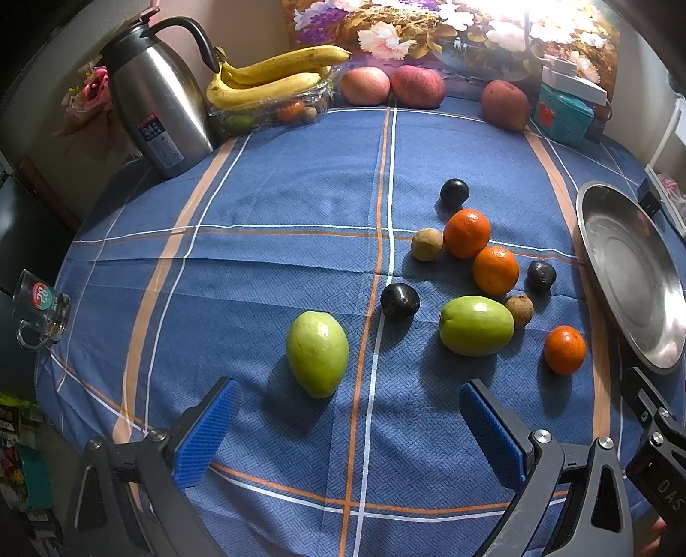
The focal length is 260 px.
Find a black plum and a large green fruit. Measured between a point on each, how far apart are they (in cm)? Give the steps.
Black plum: pixel (398, 298), depth ≈ 16.6 cm
Large green fruit: pixel (475, 325), depth ≈ 13.8 cm
Difference in the image plane ≈ 4.4 cm
Depth difference = 16.6 − 13.8 = 2.8 cm
Straight-line distance = √(difference in the image plane² + depth difference²) = √(4.4² + 2.8²) = 5.2 cm
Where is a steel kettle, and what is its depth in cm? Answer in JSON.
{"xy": [165, 126], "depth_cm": 22.6}
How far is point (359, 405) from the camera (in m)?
0.16
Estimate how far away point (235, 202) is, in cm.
24.4
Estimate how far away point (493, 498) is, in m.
0.12
